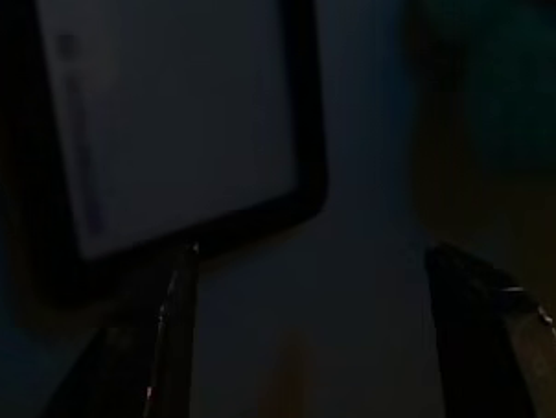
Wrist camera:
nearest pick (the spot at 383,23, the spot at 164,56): spot at 164,56
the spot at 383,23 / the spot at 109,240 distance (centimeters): 7.7
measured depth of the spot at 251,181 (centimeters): 15.5
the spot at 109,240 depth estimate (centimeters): 13.7
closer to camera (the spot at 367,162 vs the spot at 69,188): spot at 69,188
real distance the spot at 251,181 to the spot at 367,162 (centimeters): 3.4
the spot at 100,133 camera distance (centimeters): 13.1
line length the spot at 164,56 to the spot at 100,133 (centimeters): 1.9
